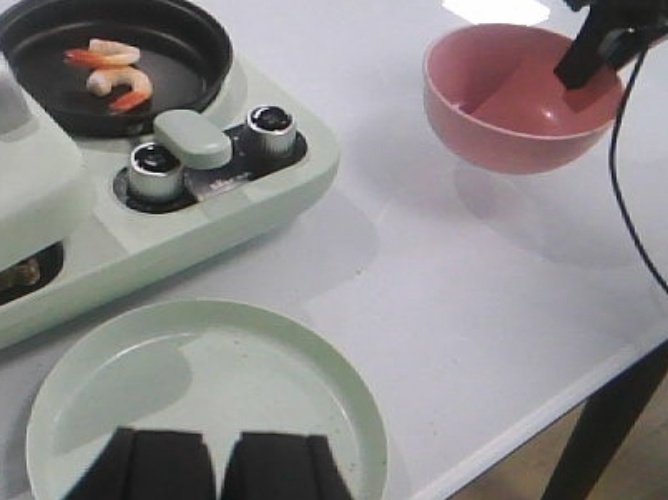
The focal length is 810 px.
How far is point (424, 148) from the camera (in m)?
0.630
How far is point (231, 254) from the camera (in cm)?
53.9
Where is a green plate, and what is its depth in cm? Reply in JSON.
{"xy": [211, 367], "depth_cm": 46.9}
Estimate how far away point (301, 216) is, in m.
0.571
